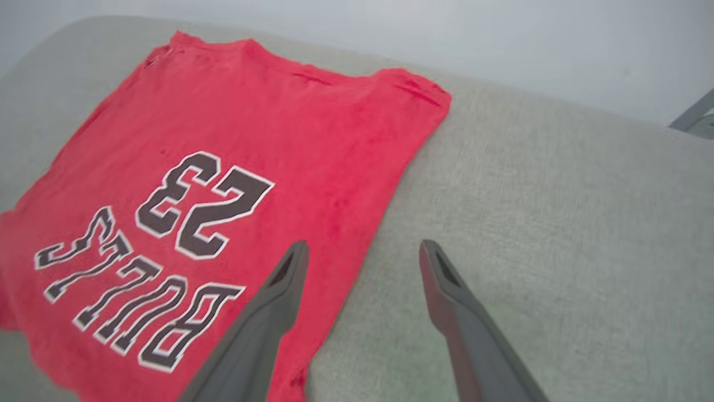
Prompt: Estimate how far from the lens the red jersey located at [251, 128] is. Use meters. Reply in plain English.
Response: Seen from the camera, the red jersey located at [251, 128] lies at a depth of 0.264 meters.

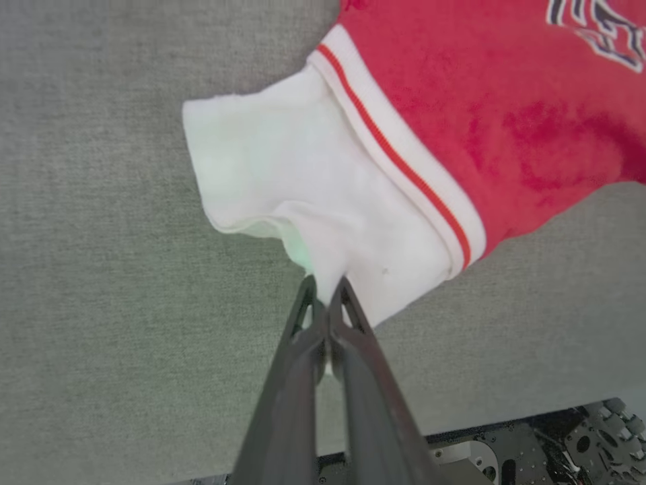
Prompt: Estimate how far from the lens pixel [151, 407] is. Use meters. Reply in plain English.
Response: Seen from the camera, pixel [151, 407] lies at a depth of 0.148 meters.

